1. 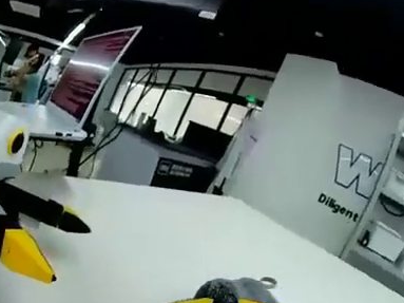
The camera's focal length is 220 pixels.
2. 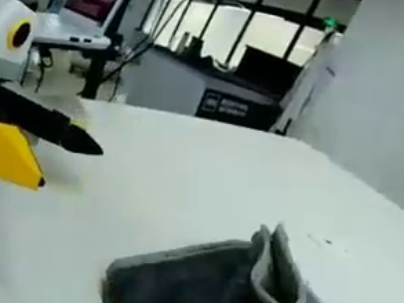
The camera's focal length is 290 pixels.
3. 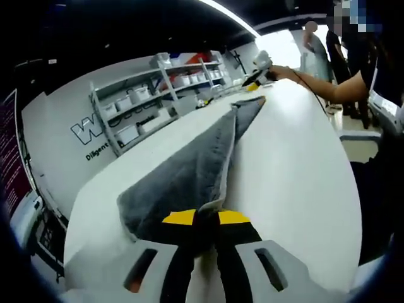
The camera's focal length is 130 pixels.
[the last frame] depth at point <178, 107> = 8 ft
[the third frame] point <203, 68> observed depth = 11 ft
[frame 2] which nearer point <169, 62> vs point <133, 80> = point <169, 62>
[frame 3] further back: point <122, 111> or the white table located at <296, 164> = point <122, 111>
